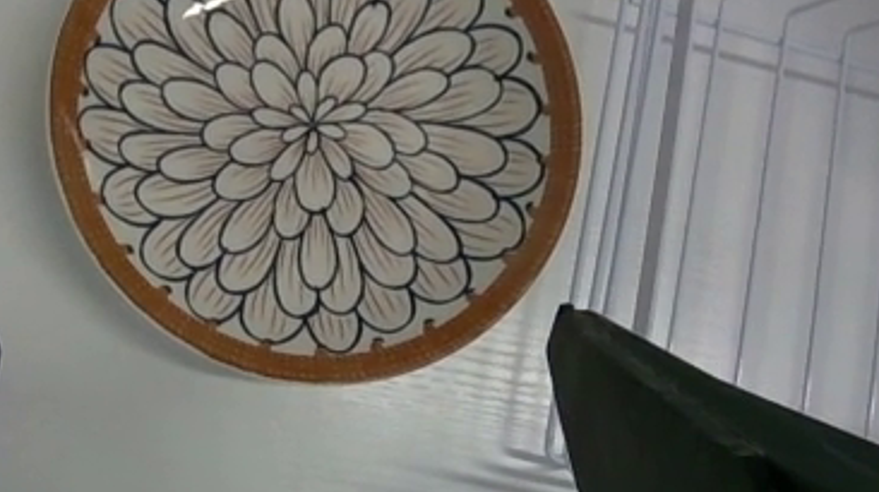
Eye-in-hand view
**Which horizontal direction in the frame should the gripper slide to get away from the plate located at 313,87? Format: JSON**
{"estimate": "left"}

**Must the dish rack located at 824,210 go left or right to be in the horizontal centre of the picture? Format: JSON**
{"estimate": "left"}

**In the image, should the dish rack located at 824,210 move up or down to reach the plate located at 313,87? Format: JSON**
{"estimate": "up"}

